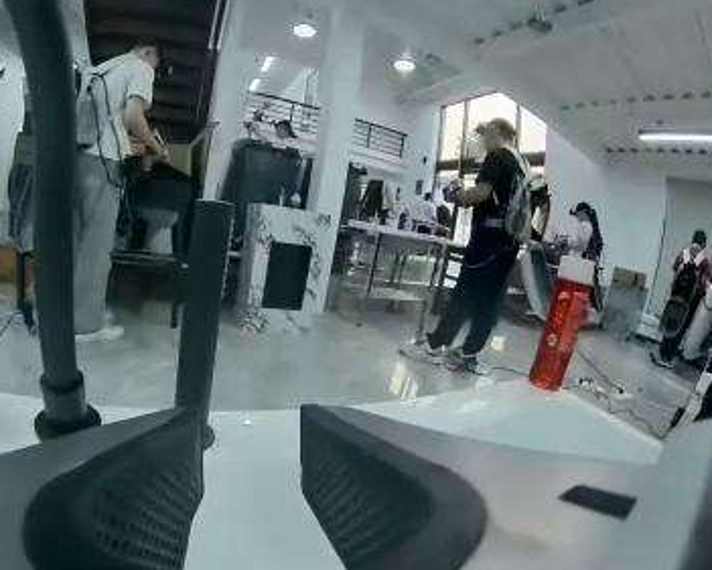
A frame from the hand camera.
Give me the range from the camera to the point at 163,7. Measure in meters.
=> 2.69
How much farther away does the point at 100,199 sit than the point at 13,388 (meters)?
=> 0.49
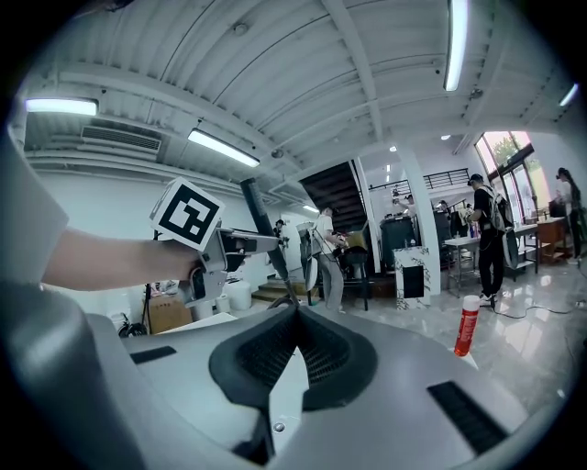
Give me the range from the camera to the point at 347,196. Measure in meters.
=> 5.57
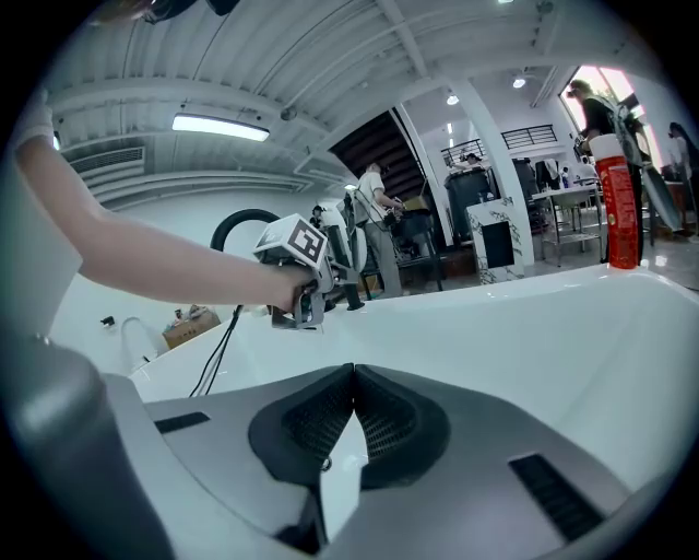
Give me the range from the camera to the point at 469,242. Measure in meters.
=> 2.96
